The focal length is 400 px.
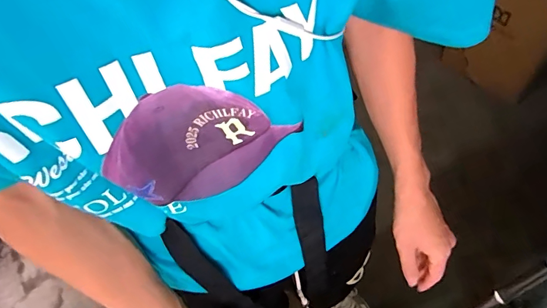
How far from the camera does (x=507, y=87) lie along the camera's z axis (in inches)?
55.01

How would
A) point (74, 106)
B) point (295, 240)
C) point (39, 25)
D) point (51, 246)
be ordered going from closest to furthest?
1. point (39, 25)
2. point (74, 106)
3. point (51, 246)
4. point (295, 240)

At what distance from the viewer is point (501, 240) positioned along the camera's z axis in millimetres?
1278

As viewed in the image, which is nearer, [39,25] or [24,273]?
[39,25]

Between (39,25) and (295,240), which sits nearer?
(39,25)

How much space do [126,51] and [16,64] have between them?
47 millimetres

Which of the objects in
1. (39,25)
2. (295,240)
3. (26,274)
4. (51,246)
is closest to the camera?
(39,25)

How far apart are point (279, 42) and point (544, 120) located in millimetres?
1582

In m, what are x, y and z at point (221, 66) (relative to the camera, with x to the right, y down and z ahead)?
(-0.028, -0.050, 0.243)

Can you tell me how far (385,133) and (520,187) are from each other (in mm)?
1154

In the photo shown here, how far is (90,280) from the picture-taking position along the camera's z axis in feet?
1.31

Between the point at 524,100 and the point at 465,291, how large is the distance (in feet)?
2.74

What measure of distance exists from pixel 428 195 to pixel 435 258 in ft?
0.26

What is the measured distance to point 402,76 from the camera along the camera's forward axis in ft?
1.37

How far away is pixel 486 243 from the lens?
1.29 meters

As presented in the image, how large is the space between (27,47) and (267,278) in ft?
1.27

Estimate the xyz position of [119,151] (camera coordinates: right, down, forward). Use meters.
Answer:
(-0.091, -0.001, 0.260)

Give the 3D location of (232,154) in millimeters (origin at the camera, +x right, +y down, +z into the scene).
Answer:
(-28, 1, 299)

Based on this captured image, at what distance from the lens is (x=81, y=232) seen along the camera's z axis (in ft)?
1.28

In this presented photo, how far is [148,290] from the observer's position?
43.4 centimetres

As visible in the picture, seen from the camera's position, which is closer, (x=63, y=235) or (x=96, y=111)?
(x=96, y=111)

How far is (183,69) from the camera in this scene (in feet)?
0.80

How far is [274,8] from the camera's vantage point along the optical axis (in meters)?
0.23
